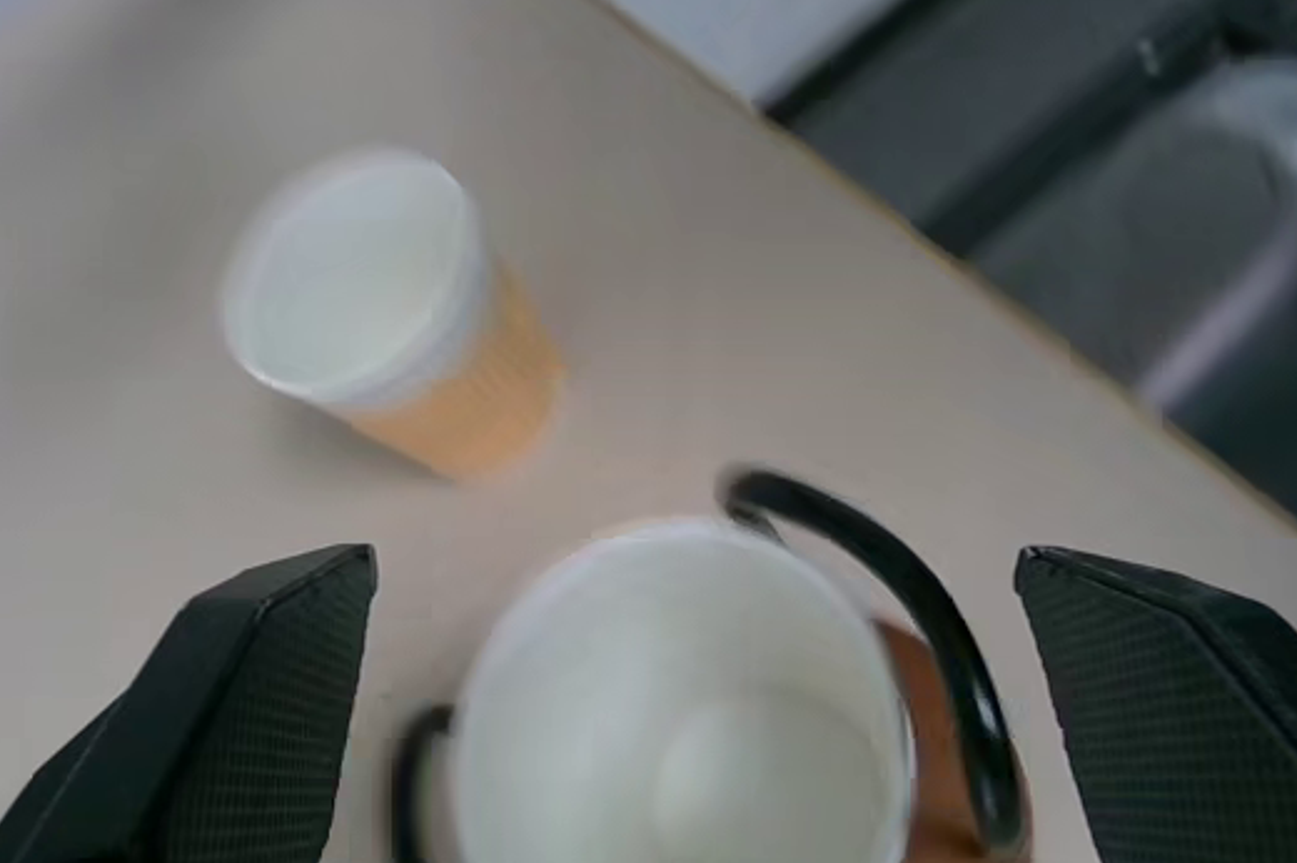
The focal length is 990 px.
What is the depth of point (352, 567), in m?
0.097
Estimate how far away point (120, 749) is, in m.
0.064
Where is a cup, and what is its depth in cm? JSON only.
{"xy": [345, 260], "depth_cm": 26.6}
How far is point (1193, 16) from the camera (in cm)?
93.2
